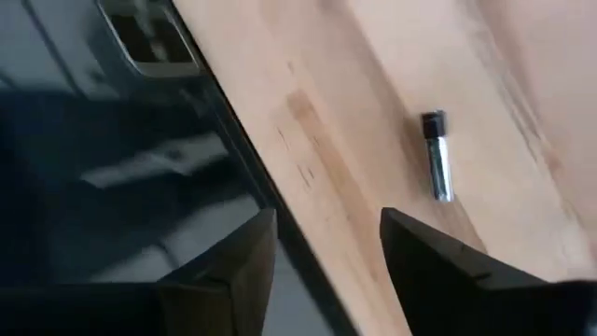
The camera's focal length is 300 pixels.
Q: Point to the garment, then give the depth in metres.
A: Not in view.
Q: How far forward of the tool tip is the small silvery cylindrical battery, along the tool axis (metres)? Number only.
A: 0.045
